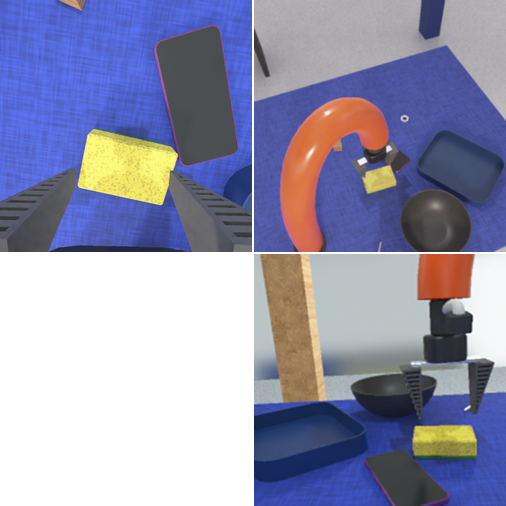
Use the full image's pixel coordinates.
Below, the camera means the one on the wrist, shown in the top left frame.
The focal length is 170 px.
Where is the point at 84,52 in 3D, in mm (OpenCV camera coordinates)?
(-45, -80, 181)

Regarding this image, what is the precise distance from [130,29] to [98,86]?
0.068 m

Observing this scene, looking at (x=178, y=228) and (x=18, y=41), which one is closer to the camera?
(x=18, y=41)

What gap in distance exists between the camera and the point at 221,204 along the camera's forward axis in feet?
0.281

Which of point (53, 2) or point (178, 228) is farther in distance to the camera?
point (178, 228)

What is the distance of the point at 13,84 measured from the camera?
0.616 ft

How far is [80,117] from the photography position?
19.5 cm

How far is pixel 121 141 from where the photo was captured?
0.557 ft

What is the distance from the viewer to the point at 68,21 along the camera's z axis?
17.5 centimetres

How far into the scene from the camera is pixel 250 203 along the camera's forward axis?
0.700 feet

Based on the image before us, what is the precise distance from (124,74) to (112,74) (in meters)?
0.013

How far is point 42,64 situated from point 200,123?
0.612 ft

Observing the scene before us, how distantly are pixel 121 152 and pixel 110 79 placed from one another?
0.267ft

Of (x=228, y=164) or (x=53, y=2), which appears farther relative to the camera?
(x=228, y=164)

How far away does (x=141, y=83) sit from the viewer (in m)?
0.188

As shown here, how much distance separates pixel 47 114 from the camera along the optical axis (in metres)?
0.194

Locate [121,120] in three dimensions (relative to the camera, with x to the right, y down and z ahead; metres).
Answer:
(-0.005, -0.006, 0.196)
